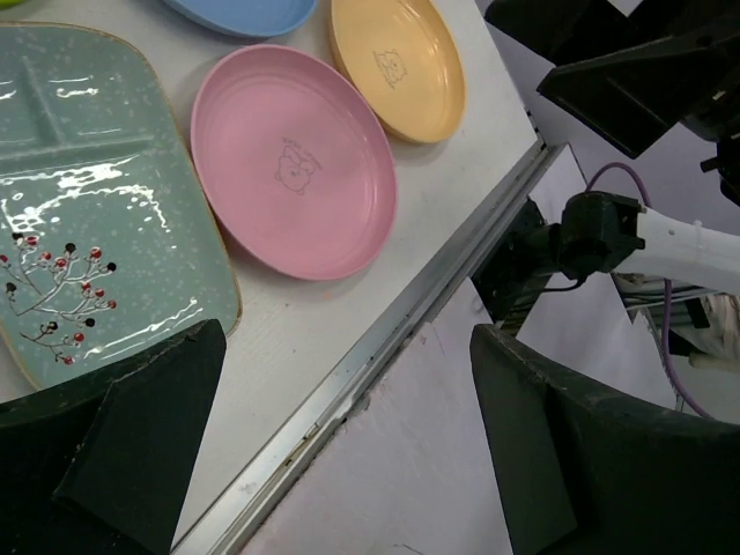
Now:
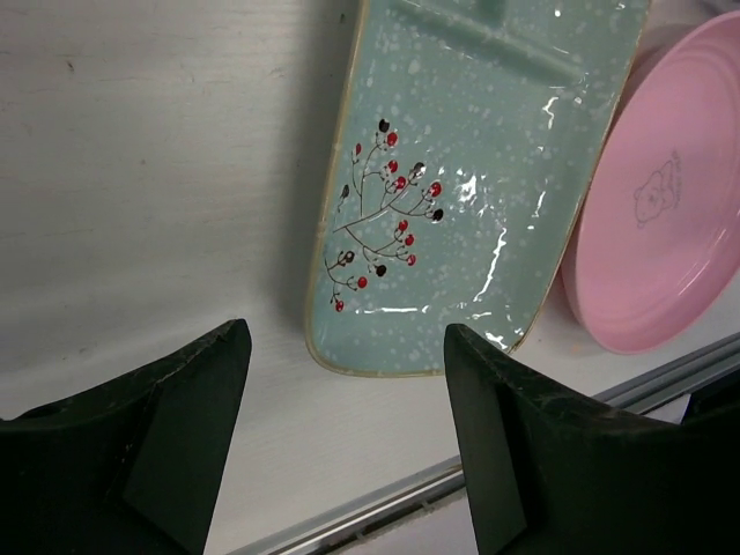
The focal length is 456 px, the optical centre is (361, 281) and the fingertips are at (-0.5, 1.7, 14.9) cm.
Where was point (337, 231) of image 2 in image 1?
[23, 314]
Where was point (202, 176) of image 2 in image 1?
out of view
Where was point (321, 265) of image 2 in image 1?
[17, 339]
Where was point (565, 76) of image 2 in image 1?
[141, 144]
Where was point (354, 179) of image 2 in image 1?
[16, 277]
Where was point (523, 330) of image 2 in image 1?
[235, 301]
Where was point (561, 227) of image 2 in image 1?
[208, 226]
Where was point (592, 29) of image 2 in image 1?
[138, 110]
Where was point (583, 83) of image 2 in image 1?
[155, 141]
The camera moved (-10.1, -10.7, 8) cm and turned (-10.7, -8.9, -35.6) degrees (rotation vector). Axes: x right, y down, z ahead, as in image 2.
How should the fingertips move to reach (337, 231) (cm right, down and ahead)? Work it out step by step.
Same point in image 1: (23, 314)
Lens distortion: small
Corrected for the turn = (23, 314) rotated by (10.7, 8.9, 35.6) degrees = (172, 62)
Parallax in y = 62 - 231 = -169 px
Pixels from centre = 62 - 281 = -219 px
Depth = (focal length · move down - pixels from centre · move ahead) / parallax = (456 · (-10.7) - (-219) · 8) / (-169) = (-4879.2 - (-1752)) / (-169) = -3127.2 / (-169) = 18.5 cm
Right of the camera = (x - centre x) · depth / focal length = (337 - 361) · 18.5 / 456 = -1.0 cm
Down from the camera = (y - centre y) · depth / focal length = (231 - 281) · 18.5 / 456 = -2.0 cm
From the fingertips = (right, down, depth) - fingertips = (-1.0, -2.0, 18.5) - (-0.5, 1.7, 14.9) = (-0.5, -3.7, 3.6) cm
Between the fingers? no
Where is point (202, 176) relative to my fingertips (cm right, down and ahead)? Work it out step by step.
Same point in image 1: out of view, so can't triangulate
Depth ≈ 16.1 cm
Right of the camera = (x - centre x) · depth / focal length = (202 - 361) · 16.1 / 456 = -5.6 cm
Down from the camera = (y - centre y) · depth / focal length = (176 - 281) · 16.1 / 456 = -3.7 cm
From the fingertips = (right, down, depth) - fingertips = (-5.6, -3.7, 16.1) - (-0.5, 1.7, 14.9) = (-5.1, -5.4, 1.2) cm
Between the fingers? no
